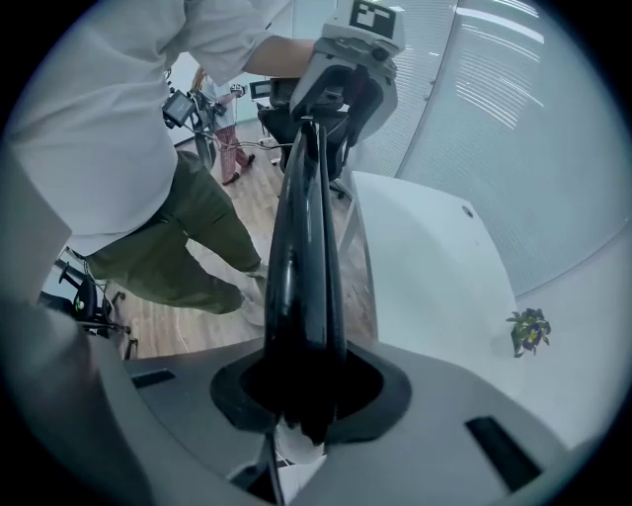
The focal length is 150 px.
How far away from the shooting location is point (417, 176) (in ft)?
2.643

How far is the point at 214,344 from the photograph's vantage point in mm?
836

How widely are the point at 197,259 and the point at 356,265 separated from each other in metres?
1.369

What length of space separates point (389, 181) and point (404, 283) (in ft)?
1.243

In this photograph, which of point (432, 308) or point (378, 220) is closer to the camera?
point (432, 308)

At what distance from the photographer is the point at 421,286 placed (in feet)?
0.926

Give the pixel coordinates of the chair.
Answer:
(87, 302)

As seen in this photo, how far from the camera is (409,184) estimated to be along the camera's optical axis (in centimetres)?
47.2

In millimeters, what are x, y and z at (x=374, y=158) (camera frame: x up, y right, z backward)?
(817, 487, -1046)

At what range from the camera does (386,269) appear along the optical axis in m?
0.297

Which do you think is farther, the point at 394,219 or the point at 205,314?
the point at 205,314

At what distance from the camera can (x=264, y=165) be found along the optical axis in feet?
6.006

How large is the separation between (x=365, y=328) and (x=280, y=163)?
1.409 meters

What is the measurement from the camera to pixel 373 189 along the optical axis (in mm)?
429

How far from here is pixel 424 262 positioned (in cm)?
31.2

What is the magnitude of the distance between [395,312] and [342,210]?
1309 mm

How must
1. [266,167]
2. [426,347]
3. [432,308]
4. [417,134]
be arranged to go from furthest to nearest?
[266,167]
[417,134]
[432,308]
[426,347]

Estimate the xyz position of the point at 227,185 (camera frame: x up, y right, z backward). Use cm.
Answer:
(91.6, -110.8, -161.3)
